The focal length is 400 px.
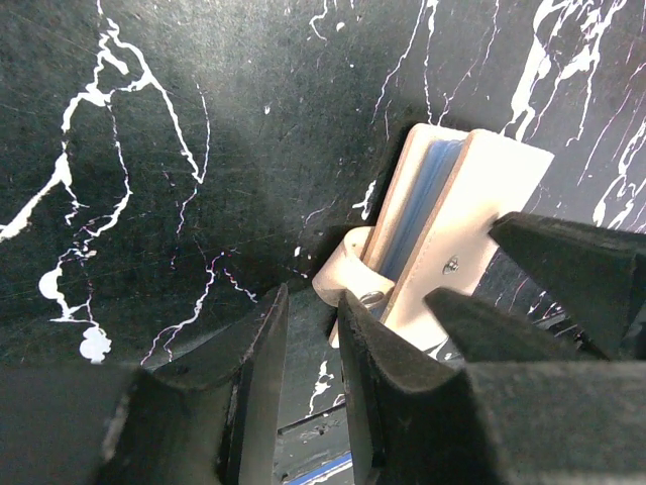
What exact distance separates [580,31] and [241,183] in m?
0.15

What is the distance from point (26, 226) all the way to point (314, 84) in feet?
0.27

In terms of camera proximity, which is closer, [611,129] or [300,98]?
[300,98]

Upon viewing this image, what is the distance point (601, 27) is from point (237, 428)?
0.20 metres

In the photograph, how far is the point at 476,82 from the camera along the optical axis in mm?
142

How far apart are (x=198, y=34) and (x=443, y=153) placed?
9.0 cm

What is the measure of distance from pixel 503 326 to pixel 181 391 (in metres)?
0.10

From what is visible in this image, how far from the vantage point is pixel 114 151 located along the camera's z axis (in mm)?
93

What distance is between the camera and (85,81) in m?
0.08

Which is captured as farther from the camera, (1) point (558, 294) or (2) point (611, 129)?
(2) point (611, 129)

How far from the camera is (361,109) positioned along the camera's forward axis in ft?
0.40

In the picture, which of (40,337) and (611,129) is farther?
(611,129)

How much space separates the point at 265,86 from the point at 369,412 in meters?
0.08

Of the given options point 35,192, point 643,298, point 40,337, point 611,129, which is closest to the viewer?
point 35,192

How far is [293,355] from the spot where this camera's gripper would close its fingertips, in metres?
0.04

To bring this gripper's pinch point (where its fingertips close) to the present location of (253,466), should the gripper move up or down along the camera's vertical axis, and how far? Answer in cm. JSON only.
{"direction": "down", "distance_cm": 2.6}

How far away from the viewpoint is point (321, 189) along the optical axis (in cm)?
13.2

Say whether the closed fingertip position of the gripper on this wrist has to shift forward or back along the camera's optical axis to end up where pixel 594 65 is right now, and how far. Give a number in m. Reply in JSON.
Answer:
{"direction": "forward", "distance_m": 0.023}

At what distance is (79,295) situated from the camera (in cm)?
10.8

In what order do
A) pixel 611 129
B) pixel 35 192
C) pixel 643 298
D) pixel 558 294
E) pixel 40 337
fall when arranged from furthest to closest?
pixel 611 129 > pixel 558 294 > pixel 643 298 > pixel 40 337 > pixel 35 192

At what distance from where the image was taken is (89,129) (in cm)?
8.8

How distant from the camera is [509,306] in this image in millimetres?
278

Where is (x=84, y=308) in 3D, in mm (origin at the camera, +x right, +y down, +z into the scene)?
(-66, 18, 111)

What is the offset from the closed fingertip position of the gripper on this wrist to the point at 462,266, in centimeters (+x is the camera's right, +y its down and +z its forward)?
(6.4, -1.0, 1.9)

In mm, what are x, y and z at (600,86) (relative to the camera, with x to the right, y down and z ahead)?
(134, -75, 185)

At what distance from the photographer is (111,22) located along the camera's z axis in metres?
0.08

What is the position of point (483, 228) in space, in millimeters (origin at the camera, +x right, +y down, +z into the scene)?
(69, -7, 161)
